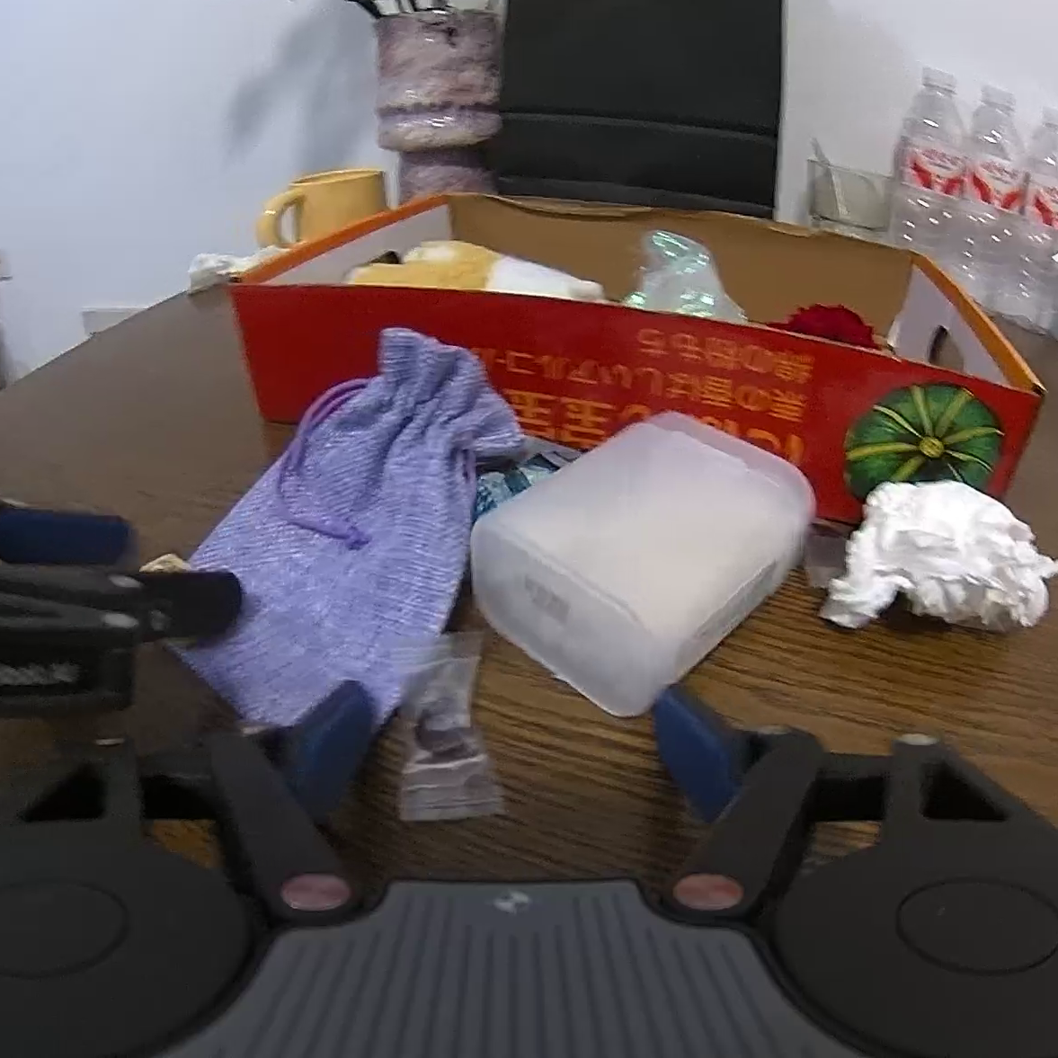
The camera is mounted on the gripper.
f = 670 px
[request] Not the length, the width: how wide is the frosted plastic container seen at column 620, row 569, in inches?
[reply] 2.6in.
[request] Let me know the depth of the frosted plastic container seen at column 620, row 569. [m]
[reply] 0.164m.
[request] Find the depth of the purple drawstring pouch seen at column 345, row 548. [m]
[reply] 0.202m.
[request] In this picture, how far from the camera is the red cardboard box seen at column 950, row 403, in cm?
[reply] 18.8cm.
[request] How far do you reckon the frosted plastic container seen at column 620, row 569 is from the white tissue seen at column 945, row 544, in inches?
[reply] 4.0in.
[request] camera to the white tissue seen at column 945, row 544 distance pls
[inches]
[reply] 6.6in.
